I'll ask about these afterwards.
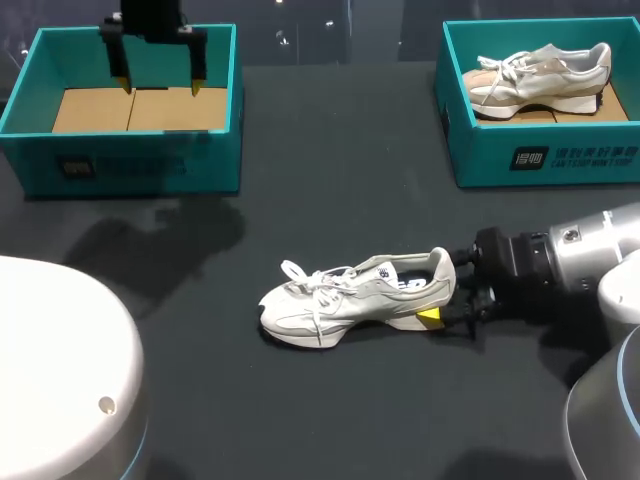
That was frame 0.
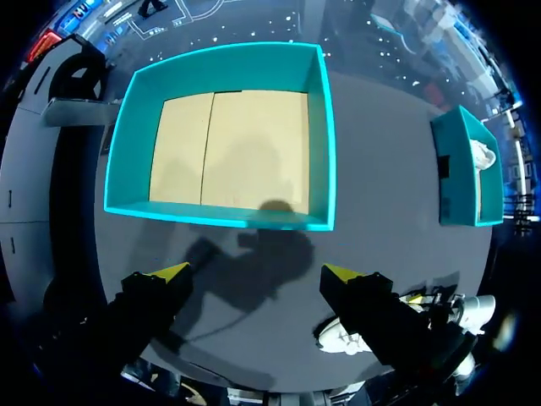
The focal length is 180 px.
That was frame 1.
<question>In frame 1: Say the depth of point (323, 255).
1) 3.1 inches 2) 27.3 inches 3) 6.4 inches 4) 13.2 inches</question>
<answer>4</answer>
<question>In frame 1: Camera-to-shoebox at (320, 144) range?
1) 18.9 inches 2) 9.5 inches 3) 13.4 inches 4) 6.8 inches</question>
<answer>2</answer>
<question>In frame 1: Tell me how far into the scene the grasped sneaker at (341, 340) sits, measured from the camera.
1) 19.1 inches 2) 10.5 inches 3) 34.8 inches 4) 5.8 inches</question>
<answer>2</answer>
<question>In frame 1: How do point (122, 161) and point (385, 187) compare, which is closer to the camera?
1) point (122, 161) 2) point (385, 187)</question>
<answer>1</answer>
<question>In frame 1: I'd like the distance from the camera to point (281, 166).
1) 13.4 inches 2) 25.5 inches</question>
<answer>1</answer>
